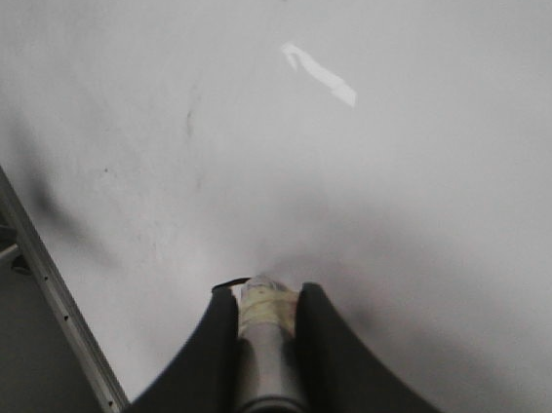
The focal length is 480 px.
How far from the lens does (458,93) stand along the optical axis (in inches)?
5.84

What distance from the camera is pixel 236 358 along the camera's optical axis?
8.9cm

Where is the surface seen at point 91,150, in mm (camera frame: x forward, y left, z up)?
(266, 103, 31)

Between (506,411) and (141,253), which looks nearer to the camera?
(506,411)

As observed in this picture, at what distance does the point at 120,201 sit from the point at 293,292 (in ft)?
0.38

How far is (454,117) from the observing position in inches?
5.89

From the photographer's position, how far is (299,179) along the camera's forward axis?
182 millimetres

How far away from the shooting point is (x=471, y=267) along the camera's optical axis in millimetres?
149

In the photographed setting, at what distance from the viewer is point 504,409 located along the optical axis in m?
0.15

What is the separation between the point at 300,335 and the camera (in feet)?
0.32

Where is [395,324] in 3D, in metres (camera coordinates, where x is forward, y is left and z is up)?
(0.163, -0.040, -0.039)

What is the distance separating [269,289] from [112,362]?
132 mm

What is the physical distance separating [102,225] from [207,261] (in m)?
0.08

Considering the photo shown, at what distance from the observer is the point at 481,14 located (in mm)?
144

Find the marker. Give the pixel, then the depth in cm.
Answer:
(267, 346), 9.6 cm

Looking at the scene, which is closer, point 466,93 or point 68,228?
point 466,93

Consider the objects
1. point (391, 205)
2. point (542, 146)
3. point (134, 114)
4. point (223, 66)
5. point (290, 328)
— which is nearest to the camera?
point (290, 328)

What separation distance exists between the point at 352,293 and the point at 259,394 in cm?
9.3
